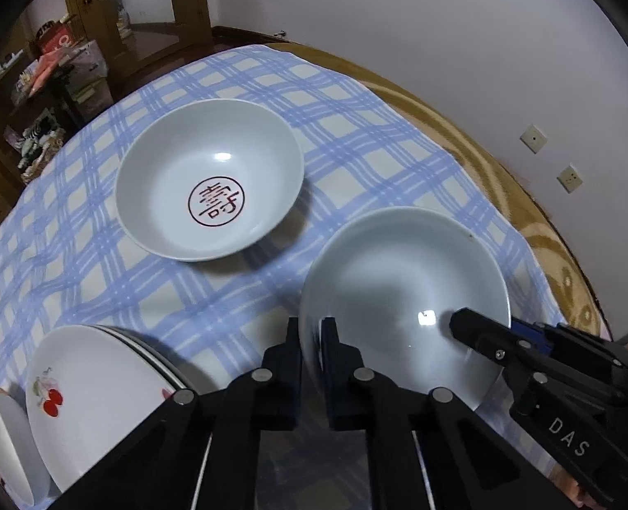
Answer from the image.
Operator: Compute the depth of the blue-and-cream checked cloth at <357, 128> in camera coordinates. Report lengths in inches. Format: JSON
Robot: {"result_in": 8}
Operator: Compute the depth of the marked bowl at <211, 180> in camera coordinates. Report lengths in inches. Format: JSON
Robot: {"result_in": 7}
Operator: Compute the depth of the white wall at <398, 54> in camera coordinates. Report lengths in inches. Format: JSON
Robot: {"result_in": 30}
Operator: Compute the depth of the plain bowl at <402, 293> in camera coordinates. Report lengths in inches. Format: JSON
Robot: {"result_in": 6}
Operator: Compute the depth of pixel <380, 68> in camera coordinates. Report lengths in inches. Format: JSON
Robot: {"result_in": 34}
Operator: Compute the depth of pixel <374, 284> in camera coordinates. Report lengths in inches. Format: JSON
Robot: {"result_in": 5}
